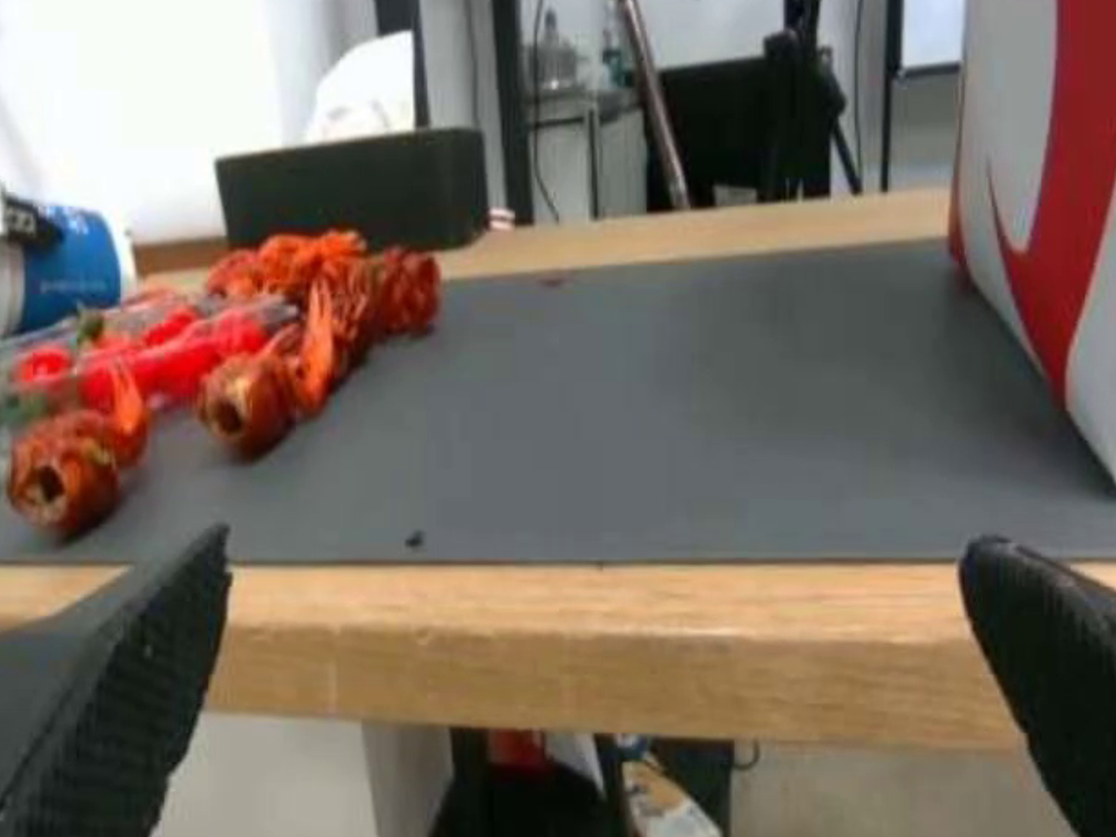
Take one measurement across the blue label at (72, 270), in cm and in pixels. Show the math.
Real size ≈ 6.8 cm
Edge pixels: (23, 267), (120, 274)
Size in pixels = √((120 - 23)² + (274 - 267)²) = 97 px
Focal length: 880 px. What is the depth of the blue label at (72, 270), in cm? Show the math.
Depth = focal length · real size / size in pixels = 880 · 6.8 / 97 = 61.7 cm
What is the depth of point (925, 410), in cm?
31.5
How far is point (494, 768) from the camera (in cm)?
148.3
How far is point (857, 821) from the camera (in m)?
1.375
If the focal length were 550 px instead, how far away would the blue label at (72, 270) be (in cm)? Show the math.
Depth = focal length · real size / size in pixels = 550 · 6.8 / 97 = 38.6 cm
